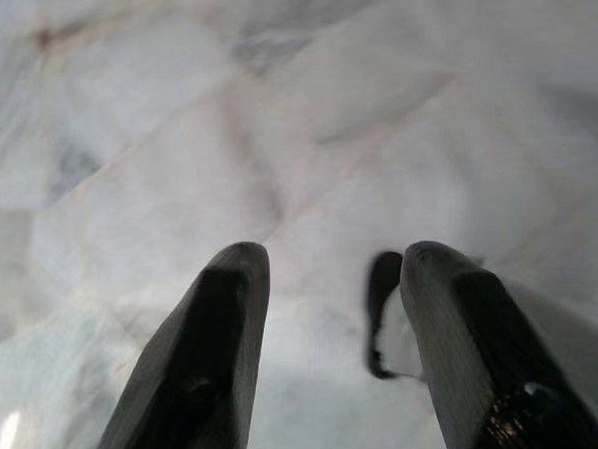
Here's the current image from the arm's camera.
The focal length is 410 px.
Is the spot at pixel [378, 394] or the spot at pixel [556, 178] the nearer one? the spot at pixel [378, 394]
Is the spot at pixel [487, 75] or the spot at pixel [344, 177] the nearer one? the spot at pixel [344, 177]
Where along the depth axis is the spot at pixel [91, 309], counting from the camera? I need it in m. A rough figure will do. about 0.72 meters
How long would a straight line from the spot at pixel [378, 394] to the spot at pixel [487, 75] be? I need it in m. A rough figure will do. about 0.66 meters
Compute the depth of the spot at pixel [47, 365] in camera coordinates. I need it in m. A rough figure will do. about 0.73 meters
